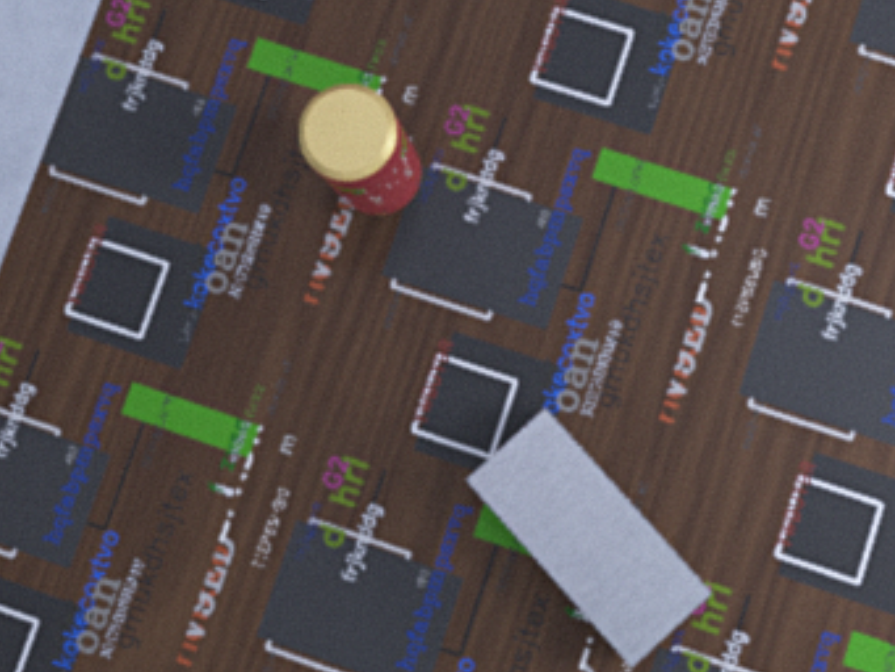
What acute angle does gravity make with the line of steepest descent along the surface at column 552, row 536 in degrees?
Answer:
90
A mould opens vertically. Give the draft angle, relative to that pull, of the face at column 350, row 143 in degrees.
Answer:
90
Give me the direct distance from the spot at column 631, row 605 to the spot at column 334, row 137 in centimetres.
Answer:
31
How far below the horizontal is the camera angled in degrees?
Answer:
84
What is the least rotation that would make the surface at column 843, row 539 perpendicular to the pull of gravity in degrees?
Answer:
0
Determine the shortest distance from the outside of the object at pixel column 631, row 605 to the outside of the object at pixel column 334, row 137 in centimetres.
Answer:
15
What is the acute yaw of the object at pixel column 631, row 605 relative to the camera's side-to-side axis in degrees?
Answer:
48
